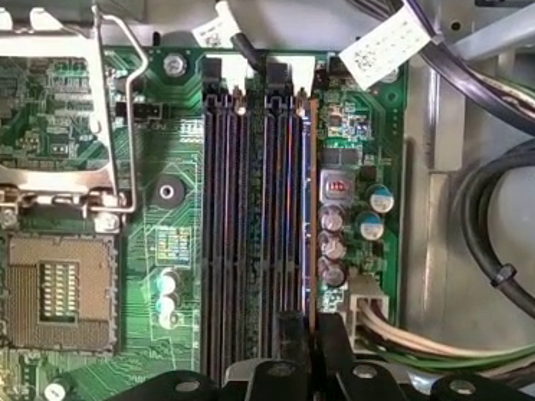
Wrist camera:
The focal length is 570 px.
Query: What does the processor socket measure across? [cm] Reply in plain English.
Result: My estimate is 3.9 cm.
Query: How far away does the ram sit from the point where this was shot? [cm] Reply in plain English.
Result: 19.0 cm from the camera.
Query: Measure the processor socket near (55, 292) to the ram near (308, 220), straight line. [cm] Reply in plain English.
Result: Just about 9.3 cm.
